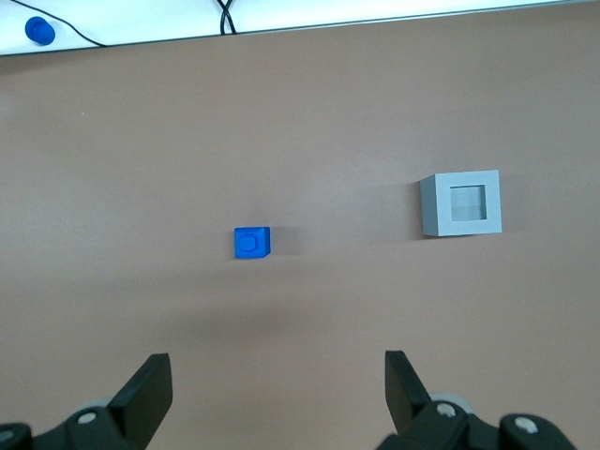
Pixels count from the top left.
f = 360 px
What is the depth value of point [232, 87]?
A: 5.0in B: 10.9in C: 23.8in
C
Work out how far point [337, 65] is from the counter at pixel [141, 141].
A: 14.0in B: 35.9in C: 8.7in D: 22.4in
A
Estimate the camera's range to the counter at pixel [141, 141].
A: 24.1in B: 11.5in
A
What's the distance from my viewpoint to point [101, 326]?
A: 24.4in B: 11.9in C: 5.8in
A
Find the distance between point [242, 174] and point [161, 277].
A: 8.8in B: 5.3in
A
I need the actual distance from point [386, 205] to point [101, 326], not the on-screen one.
A: 43.5in B: 90.8in C: 20.8in D: 189.7in
C
Please tell me the depth of point [161, 277] as seen from the camera.
A: 12.1in B: 96.0in C: 24.2in D: 48.2in
C
What depth does the camera see point [242, 174] at?
A: 8.3in B: 23.9in C: 14.1in
B
